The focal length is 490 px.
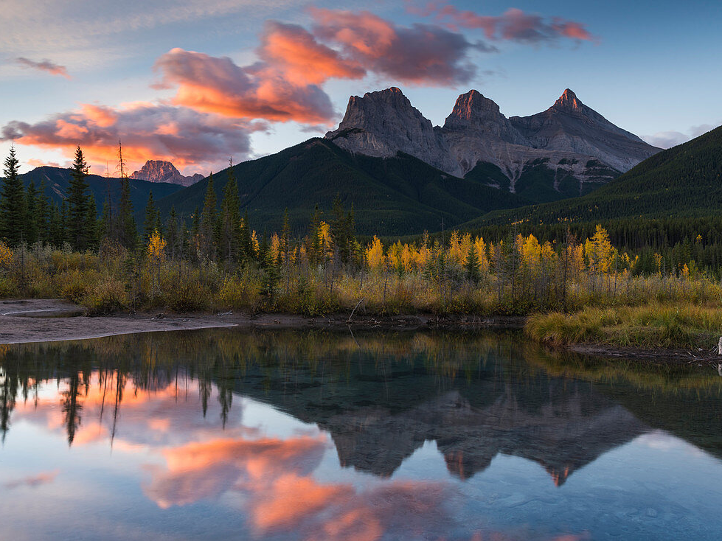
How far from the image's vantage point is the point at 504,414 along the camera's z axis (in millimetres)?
10810

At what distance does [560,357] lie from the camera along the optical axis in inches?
751

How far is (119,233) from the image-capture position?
168ft

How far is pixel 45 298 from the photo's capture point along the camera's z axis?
29.7m

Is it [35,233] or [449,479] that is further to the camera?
[35,233]

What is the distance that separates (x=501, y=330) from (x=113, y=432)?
23.6 meters

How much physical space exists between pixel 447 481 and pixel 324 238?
64.6 m

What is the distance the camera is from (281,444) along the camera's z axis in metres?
8.61

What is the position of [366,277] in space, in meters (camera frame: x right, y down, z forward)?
(0.44, 0.60, 41.28)

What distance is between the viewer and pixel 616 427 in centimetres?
987

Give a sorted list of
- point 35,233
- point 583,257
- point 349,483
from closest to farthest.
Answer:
point 349,483, point 35,233, point 583,257

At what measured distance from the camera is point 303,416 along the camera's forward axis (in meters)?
10.5

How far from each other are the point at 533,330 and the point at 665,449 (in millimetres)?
15864

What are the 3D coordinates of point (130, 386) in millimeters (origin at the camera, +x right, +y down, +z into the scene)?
(-5816, 2941, 12482)

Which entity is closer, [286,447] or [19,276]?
[286,447]

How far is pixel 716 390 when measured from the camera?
1323 centimetres

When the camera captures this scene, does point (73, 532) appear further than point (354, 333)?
No

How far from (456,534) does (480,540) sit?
0.90ft

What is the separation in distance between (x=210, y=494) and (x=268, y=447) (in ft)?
6.21

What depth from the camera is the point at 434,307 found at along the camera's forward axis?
31893mm

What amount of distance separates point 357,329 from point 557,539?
2240 centimetres

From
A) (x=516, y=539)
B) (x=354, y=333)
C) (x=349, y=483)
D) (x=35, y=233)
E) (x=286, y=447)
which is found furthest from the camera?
(x=35, y=233)

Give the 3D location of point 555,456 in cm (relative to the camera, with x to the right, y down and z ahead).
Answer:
(328, 314, 822)
